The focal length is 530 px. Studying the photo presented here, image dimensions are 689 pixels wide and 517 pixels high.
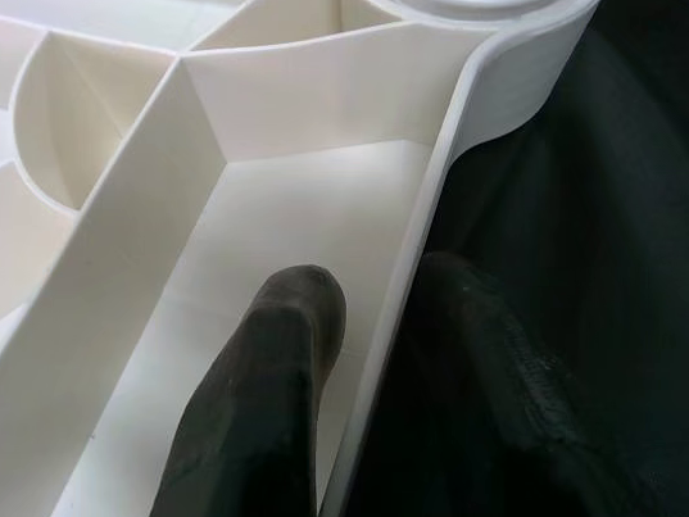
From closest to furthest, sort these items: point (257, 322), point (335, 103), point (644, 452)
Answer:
1. point (257, 322)
2. point (644, 452)
3. point (335, 103)

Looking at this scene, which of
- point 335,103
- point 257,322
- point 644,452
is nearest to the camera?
point 257,322

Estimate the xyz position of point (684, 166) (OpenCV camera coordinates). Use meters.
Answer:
(0.081, -0.022, 0.126)

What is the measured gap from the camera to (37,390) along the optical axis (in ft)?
0.325

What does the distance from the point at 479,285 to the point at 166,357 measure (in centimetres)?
8.1

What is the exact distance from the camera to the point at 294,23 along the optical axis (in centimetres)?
13.5

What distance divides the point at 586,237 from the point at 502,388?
7.3cm

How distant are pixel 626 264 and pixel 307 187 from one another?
7.8 centimetres

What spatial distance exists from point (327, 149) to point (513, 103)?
4.9cm

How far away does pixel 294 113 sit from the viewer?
0.127m

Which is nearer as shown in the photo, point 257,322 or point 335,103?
point 257,322

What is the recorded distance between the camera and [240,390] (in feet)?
0.197

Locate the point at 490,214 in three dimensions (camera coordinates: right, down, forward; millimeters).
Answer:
(35, -10, 126)

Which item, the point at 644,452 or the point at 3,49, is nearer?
the point at 644,452

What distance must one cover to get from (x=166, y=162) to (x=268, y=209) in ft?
0.094

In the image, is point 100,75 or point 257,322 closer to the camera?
point 257,322

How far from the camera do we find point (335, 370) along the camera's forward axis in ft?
0.342

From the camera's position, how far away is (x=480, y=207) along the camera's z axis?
127 mm

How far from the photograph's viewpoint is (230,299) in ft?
0.430

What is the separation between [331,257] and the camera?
128 millimetres

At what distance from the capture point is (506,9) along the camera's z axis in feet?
0.330

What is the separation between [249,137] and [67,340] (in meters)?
0.066

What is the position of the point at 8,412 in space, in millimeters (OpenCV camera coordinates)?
(-62, 28, 93)
